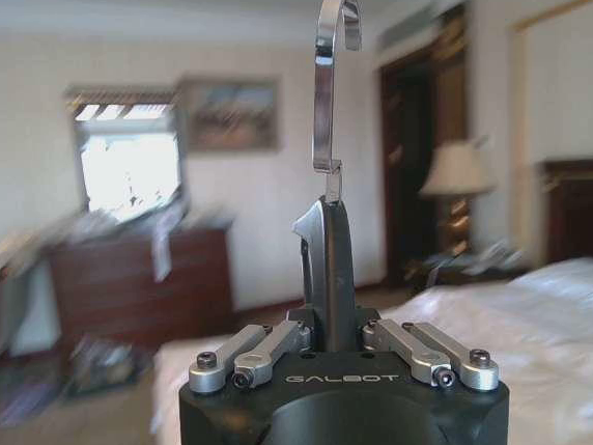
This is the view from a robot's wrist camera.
Which one is farther, camera-wise: point 158,351 or point 228,29?
Answer:
That's point 228,29.
Work out how far point 113,115 is from the camera's viewpoint.
Answer:
Somewhere near 3.01 metres.
From where the camera sits, does point 18,380 lie nearer than point 397,299? Reply YES or NO.
Answer:
YES
